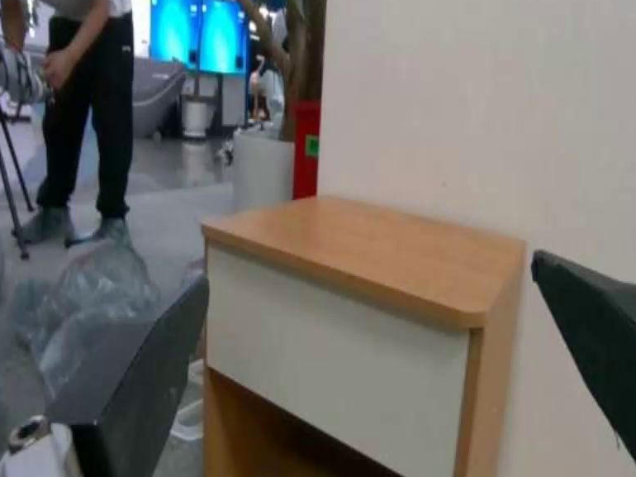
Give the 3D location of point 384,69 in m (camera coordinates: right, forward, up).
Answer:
(0.128, 0.762, 0.243)

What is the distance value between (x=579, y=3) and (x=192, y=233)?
1830 mm

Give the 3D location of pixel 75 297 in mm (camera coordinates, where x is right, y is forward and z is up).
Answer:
(-587, 1001, -107)

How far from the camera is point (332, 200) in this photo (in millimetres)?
809

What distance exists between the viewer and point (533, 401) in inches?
27.68

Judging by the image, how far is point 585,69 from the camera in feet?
1.936

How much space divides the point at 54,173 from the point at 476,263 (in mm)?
2048

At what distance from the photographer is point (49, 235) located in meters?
1.892

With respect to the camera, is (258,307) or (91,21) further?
(91,21)

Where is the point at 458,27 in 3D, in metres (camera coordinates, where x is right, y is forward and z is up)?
(0.244, 0.681, 0.275)

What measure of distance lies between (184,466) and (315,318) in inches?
20.50

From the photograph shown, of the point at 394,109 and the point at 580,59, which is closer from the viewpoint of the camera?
the point at 580,59

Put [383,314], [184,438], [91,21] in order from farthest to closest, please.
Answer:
[91,21]
[184,438]
[383,314]

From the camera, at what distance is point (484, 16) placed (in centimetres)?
65.6

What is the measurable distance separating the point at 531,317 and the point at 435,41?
404 millimetres

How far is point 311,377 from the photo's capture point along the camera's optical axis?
1.718 feet

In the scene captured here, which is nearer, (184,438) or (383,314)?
(383,314)

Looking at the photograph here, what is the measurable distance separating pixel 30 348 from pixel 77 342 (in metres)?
0.284

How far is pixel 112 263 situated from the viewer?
1.093 m

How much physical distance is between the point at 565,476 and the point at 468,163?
1.505 ft

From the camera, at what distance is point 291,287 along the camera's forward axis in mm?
515

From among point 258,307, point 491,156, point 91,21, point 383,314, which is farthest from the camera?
point 91,21

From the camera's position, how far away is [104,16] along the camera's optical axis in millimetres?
1723
